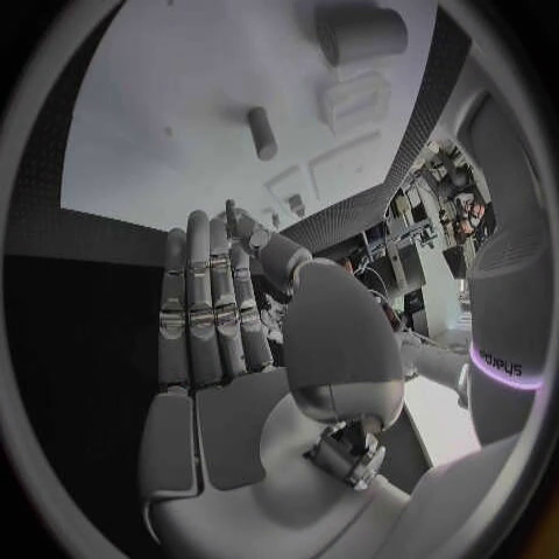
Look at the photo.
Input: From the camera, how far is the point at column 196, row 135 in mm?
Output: I'd say 106 mm.
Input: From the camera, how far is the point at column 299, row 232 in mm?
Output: I'd say 437 mm.
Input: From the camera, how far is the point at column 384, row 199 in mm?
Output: I'd say 386 mm.
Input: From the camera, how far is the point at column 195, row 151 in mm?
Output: I'd say 120 mm.
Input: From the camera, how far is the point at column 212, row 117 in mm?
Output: I'd say 97 mm.
